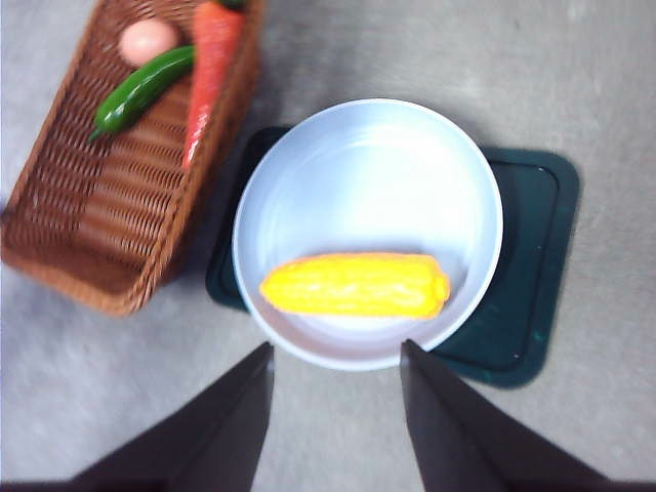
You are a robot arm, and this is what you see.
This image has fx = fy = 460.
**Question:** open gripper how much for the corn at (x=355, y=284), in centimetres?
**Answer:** 4.3 centimetres

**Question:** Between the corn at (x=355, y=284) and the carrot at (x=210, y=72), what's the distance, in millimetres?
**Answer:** 211 millimetres

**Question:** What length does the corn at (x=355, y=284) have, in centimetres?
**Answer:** 13.3 centimetres

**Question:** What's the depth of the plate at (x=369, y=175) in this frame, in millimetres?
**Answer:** 363 millimetres

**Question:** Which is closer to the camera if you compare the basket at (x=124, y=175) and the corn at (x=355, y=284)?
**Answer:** the corn

